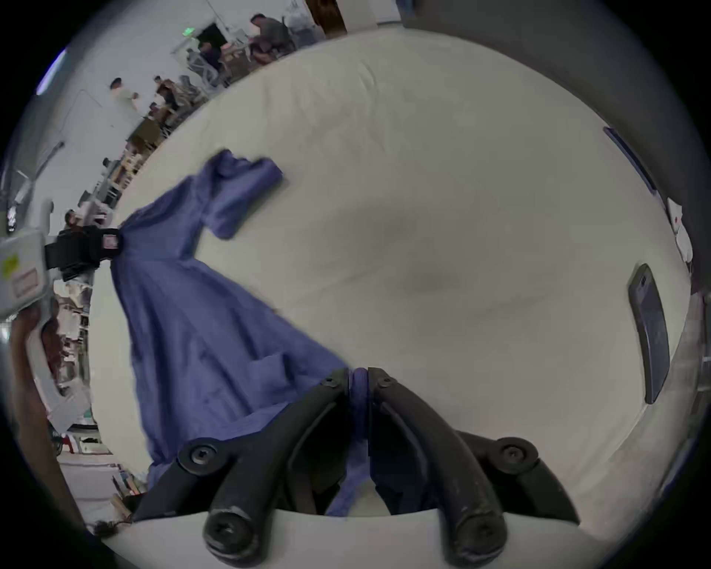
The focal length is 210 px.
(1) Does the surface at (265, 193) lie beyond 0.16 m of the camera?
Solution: Yes
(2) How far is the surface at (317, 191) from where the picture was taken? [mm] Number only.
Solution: 200
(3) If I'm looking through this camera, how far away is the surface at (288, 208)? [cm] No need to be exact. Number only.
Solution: 20
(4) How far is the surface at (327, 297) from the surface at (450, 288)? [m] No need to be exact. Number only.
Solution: 0.09
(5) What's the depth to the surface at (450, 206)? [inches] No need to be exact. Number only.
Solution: 6
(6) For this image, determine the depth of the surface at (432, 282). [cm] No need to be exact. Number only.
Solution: 15
